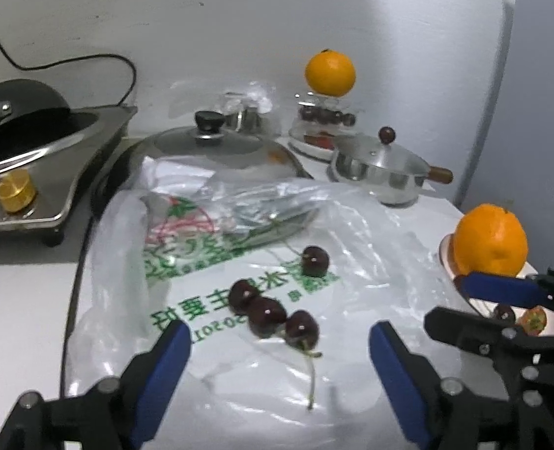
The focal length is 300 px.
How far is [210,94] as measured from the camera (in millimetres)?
607

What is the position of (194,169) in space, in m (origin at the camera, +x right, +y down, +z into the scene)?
(-0.079, -0.054, 0.279)

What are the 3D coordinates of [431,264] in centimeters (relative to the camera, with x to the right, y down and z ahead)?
(13.8, 3.3, 24.4)

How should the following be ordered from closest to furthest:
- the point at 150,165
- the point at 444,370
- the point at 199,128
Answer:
the point at 444,370
the point at 150,165
the point at 199,128

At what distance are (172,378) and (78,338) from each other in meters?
0.11

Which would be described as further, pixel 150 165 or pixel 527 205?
pixel 527 205

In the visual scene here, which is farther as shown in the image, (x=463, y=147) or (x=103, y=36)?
(x=463, y=147)

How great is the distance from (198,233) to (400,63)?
0.68 metres

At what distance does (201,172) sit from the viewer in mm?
277

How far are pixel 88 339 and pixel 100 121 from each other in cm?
34.8

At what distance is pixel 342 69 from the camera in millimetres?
484

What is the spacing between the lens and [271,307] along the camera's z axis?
0.21 m

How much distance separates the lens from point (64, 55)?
0.46 m

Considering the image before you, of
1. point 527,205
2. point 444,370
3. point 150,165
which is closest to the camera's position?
point 444,370

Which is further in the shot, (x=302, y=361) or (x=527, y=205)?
(x=527, y=205)

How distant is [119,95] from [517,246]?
73.5cm

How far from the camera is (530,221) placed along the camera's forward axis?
1.496 feet

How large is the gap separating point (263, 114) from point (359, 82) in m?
0.29

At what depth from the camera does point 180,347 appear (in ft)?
0.33

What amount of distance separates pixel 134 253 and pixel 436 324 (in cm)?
17.6

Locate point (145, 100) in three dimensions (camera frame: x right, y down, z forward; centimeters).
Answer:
(-28.6, -27.8, 57.8)

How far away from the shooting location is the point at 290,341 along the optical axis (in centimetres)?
20.7

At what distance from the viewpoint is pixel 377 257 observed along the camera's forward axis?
26.9 cm
